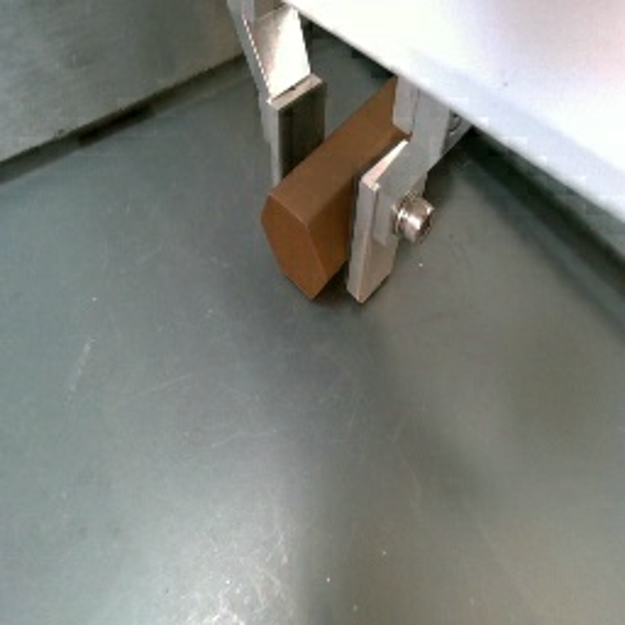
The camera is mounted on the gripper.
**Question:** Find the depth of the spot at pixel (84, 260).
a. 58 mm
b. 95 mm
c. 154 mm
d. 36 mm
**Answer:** c

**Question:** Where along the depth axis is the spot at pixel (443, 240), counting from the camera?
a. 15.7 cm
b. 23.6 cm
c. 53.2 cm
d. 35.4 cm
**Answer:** a

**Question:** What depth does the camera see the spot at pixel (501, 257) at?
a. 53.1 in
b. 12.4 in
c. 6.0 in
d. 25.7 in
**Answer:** c

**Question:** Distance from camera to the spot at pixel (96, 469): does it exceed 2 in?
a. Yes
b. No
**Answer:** a

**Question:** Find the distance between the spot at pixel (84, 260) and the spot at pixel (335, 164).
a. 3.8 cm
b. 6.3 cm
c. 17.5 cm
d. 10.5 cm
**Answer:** d

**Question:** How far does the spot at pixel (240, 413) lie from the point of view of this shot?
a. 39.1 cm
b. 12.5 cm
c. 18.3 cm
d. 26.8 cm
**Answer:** b

